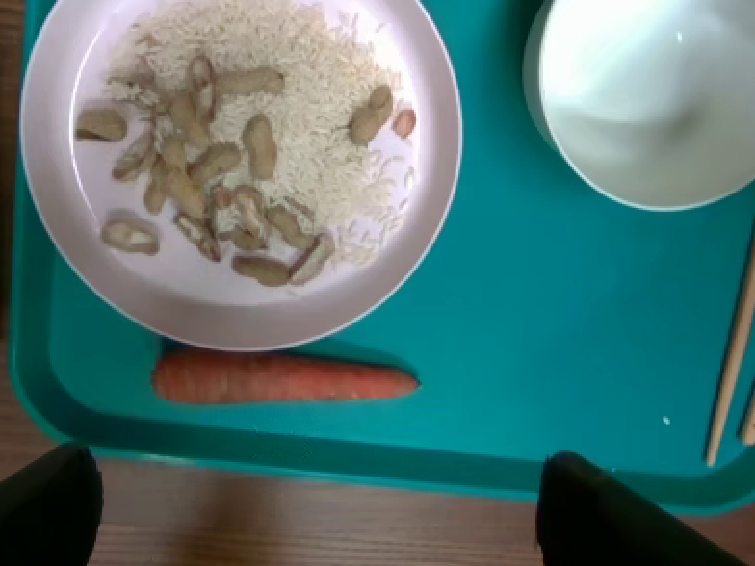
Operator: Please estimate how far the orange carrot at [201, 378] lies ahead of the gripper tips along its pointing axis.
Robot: 16.2 centimeters
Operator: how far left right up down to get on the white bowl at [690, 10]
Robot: 16.4 centimeters to the right, then 4.9 centimeters up
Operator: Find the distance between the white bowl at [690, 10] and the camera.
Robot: 27.6 centimeters
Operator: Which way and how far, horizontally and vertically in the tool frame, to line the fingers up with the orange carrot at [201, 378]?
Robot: 5.5 centimeters to the left, then 10.4 centimeters down
